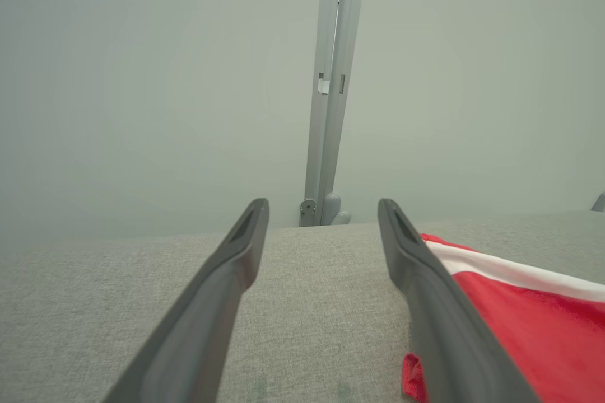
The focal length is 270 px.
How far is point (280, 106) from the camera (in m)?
0.504
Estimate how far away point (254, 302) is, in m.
0.208
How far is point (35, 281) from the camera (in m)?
0.209
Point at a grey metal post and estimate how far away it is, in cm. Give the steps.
Pixel: (330, 112)
Edges: (310, 111), (344, 114)
Size in the image = √((344 - 310)² + (114 - 111)²) = 34 px
Actual size ≈ 7.0 cm
Depth = focal length · actual size / size in the image = 270 · 7.0 / 34 = 55.6 cm
